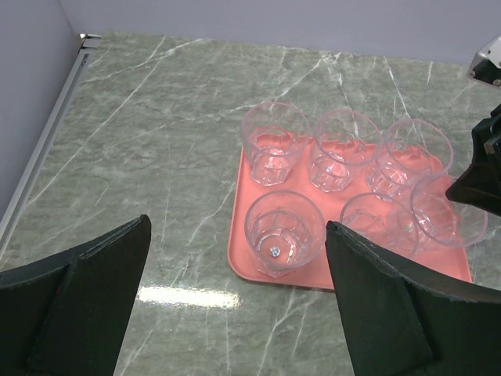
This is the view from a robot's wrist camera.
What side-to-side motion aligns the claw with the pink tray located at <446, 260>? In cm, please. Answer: Maybe 26.3 centimetres right.
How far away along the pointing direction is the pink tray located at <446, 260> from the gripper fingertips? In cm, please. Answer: 10.4 centimetres ahead.
